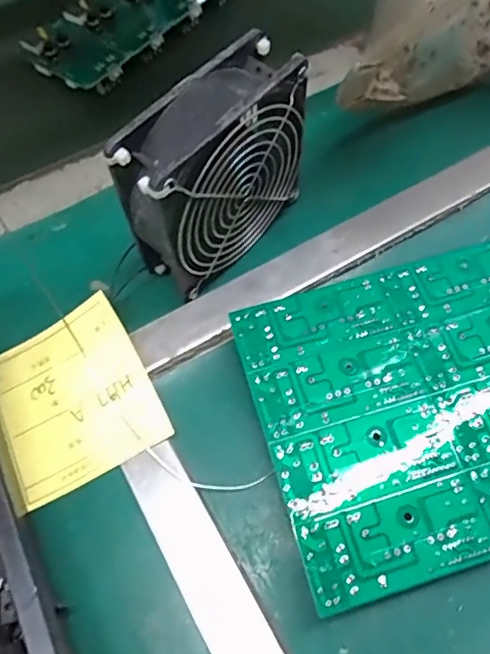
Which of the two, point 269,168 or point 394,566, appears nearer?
point 394,566

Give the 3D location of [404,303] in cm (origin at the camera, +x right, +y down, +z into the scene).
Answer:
(10.0, -1.4, 33.0)

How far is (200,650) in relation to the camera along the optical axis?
270mm

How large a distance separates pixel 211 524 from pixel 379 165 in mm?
316

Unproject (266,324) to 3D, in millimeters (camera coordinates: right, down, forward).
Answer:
(14, -1, 329)

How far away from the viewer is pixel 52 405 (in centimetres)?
33.9

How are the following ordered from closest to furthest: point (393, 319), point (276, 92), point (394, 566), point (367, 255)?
point (394, 566), point (276, 92), point (393, 319), point (367, 255)

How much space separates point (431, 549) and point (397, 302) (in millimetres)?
145

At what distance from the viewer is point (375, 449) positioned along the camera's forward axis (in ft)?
0.947

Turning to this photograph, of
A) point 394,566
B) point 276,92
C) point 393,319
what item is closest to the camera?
point 394,566

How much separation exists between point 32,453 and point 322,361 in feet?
0.594

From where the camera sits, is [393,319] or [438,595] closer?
[438,595]

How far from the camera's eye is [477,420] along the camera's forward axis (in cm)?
29.0

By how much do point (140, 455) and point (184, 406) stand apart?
1.55 inches

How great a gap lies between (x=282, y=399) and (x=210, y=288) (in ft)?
0.337

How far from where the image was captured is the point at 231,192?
0.316 meters

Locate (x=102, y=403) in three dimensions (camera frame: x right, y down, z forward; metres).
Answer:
(-0.087, 0.047, 0.333)

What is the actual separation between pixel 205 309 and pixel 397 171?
0.731 ft

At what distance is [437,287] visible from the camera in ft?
1.094

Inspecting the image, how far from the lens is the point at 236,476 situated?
1.019 ft

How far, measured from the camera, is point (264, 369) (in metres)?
0.315

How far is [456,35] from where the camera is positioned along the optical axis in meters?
0.407

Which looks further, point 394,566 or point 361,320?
point 361,320
